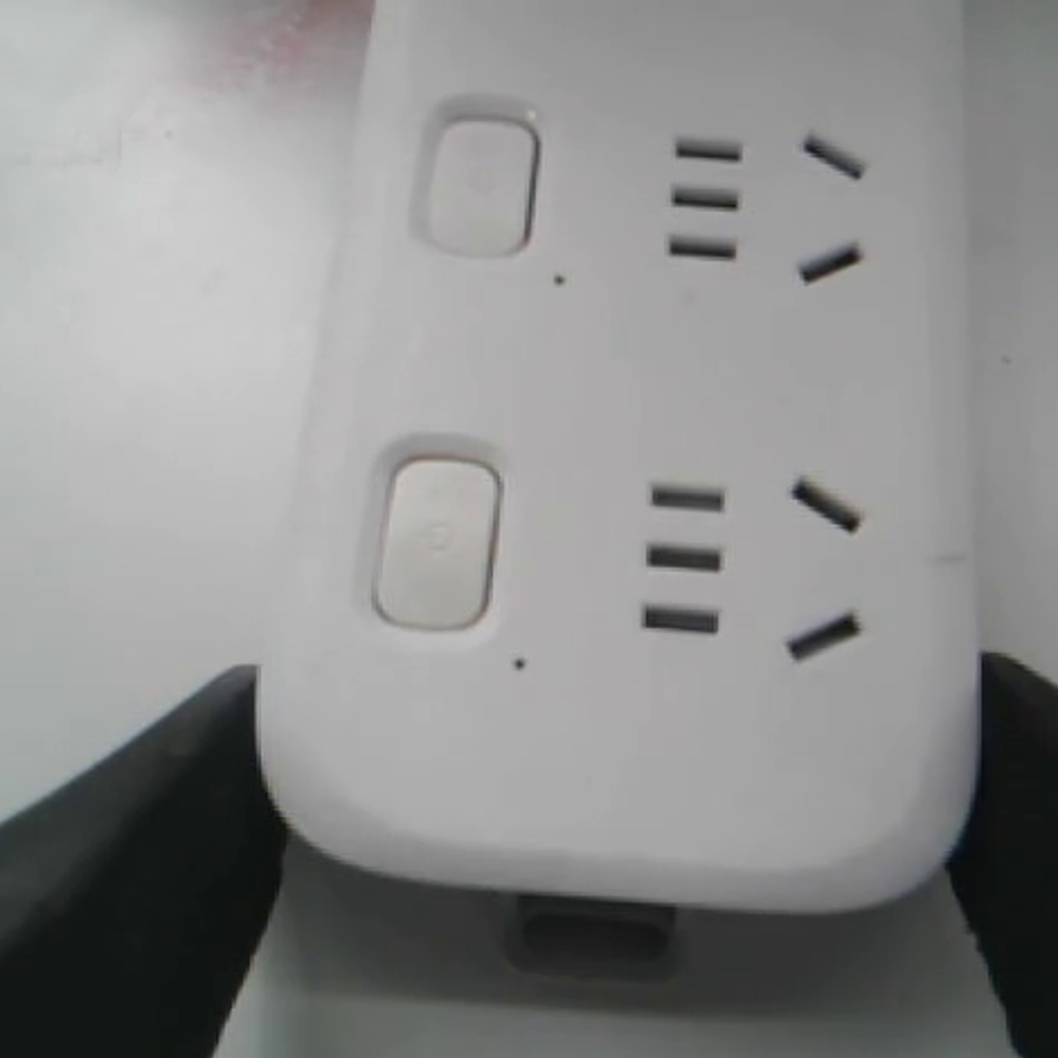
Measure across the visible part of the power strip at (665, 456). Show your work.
Physical span: about 6.3 cm
Edges: (305, 456), (971, 456)
Span in the image = 971 - 305 = 666 px
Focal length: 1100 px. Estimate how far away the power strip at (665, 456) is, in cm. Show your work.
Distance = focal length * physical span / span in the image = 1100 * 6.3 / 666 = 10.4 cm
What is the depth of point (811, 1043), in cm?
12.1
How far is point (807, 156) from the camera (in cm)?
11.1
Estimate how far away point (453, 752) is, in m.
0.09
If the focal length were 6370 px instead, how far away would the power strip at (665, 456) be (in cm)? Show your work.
Distance = focal length * physical span / span in the image = 6370 * 6.3 / 666 = 60.3 cm
